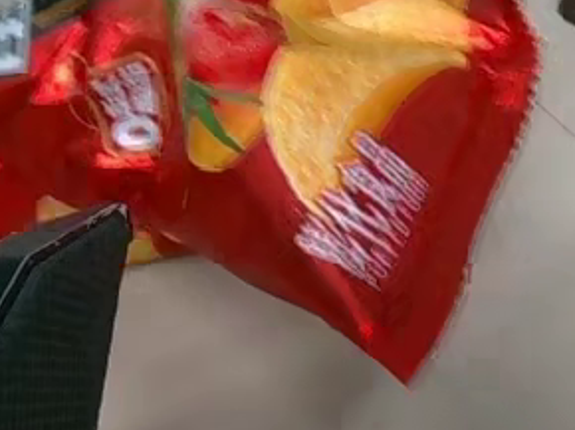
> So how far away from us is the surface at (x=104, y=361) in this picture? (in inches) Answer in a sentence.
The range from the camera to the surface at (x=104, y=361) is 3.8 in.
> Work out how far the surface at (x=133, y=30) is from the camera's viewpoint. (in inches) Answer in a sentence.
The surface at (x=133, y=30) lies at roughly 6.5 in from the camera.
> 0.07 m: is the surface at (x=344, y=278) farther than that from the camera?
yes
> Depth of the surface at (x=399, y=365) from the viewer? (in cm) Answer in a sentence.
The distance from the camera to the surface at (x=399, y=365) is 14.4 cm.
